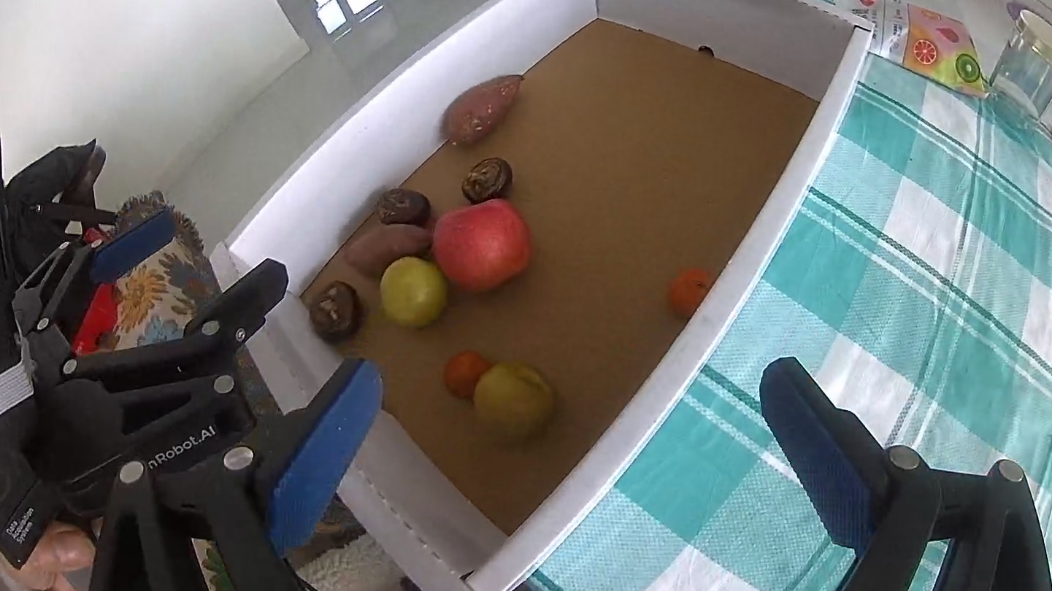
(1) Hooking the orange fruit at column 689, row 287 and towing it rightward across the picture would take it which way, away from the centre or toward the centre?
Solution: Away from the centre
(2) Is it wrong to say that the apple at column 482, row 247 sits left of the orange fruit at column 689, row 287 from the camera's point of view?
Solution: No
